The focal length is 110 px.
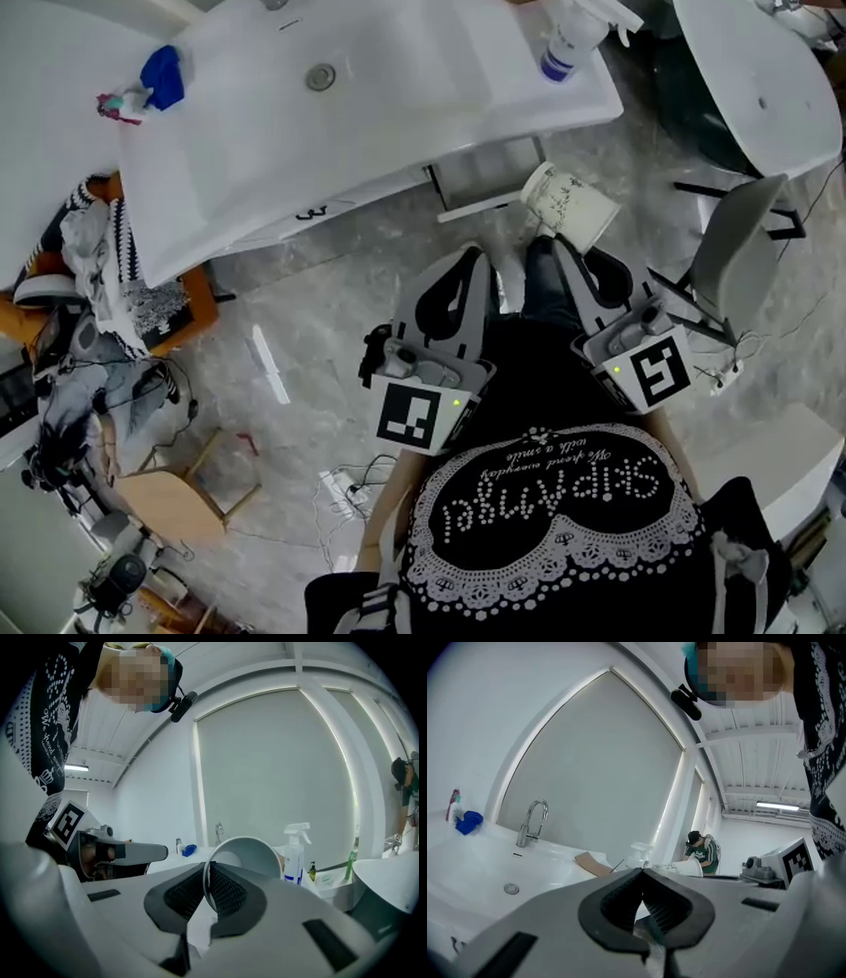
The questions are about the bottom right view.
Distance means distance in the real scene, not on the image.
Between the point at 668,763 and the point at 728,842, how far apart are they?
126.61 inches

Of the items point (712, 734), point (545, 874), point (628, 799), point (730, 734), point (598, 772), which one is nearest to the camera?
point (545, 874)

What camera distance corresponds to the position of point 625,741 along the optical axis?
1.016 m

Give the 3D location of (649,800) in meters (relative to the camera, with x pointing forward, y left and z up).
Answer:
(1.304, -0.152, 0.115)

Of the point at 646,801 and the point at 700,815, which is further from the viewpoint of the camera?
the point at 700,815

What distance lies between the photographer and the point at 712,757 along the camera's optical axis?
5.825 feet

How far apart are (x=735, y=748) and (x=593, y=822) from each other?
262.6 cm

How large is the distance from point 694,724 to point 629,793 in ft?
4.861

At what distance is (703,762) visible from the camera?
1923 millimetres

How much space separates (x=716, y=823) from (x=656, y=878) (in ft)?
12.138

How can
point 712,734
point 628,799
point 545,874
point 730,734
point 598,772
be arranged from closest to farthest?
point 545,874 < point 598,772 < point 628,799 < point 730,734 < point 712,734

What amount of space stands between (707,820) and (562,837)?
3.257 metres

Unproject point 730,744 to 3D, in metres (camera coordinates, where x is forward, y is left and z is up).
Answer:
(1.477, -1.703, 1.234)

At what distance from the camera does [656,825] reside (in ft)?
4.696

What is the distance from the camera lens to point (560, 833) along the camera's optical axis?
2.392 feet

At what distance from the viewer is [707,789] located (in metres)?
2.302

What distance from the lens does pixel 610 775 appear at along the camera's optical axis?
0.959 meters

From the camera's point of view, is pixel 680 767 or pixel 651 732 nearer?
pixel 651 732

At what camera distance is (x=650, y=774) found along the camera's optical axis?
1274mm

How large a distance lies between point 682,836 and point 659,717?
1.978 meters

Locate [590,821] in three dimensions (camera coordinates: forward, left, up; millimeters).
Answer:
(880, 381, -90)

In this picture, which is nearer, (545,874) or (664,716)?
(545,874)

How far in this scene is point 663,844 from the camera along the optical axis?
1.363 meters
